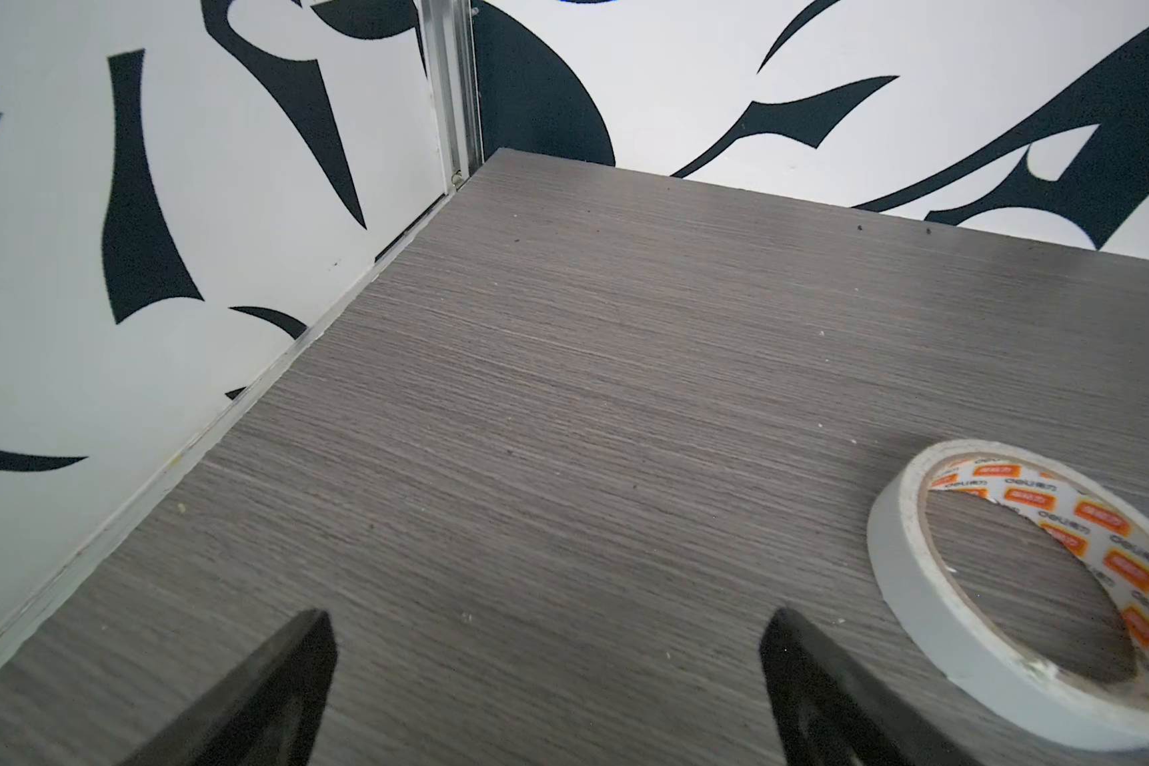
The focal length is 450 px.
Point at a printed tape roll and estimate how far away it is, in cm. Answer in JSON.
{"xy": [1048, 710], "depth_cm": 13.3}
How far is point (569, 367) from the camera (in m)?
0.244
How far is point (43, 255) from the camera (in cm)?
19.4
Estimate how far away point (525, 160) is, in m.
0.411
